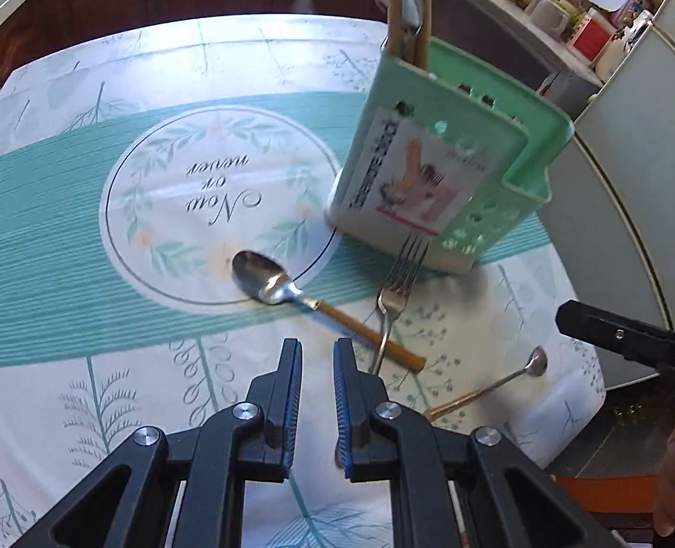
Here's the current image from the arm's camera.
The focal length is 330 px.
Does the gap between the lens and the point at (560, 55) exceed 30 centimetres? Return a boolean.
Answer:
true
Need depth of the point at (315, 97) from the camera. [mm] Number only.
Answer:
279
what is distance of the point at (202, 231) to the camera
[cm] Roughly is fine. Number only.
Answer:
20
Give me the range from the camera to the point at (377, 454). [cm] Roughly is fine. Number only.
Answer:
7
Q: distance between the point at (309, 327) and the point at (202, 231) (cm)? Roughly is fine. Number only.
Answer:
9
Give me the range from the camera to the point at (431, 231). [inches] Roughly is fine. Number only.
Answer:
8
